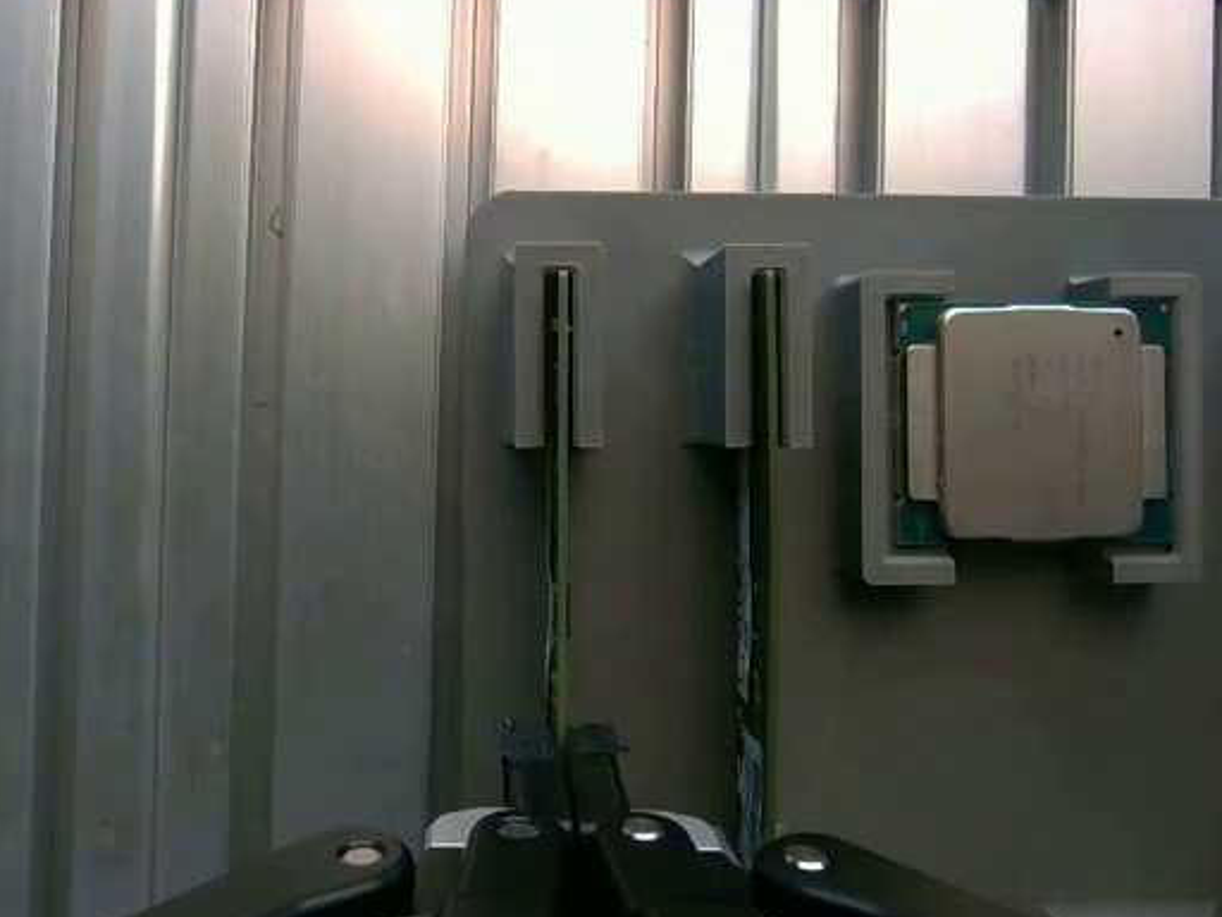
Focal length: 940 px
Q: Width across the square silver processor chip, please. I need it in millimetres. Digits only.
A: 38
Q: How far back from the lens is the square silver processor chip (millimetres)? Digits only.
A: 170
